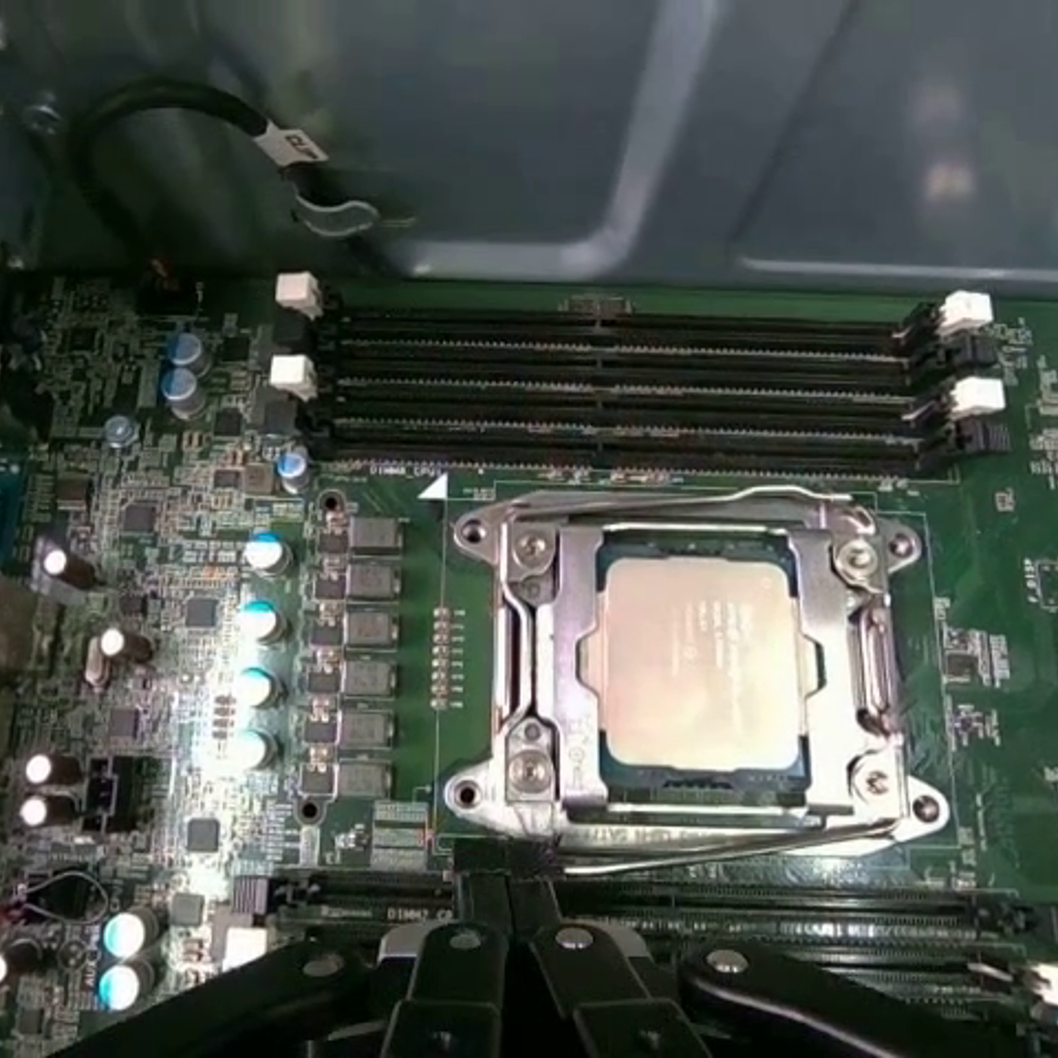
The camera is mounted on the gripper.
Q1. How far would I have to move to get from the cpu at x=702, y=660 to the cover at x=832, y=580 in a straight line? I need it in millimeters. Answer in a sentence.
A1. The estimated distance from the cover at x=832, y=580 to the cpu at x=702, y=660 is 34 millimeters.

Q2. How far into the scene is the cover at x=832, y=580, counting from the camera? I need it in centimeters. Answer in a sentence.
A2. The depth of the cover at x=832, y=580 is 18.3 centimeters.

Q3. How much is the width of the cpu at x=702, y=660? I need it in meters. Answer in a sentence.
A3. The width of the cpu at x=702, y=660 is 0.044 meters.

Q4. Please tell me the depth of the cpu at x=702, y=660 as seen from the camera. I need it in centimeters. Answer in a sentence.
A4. The cpu at x=702, y=660 appears at a camera distance of 17.8 centimeters.

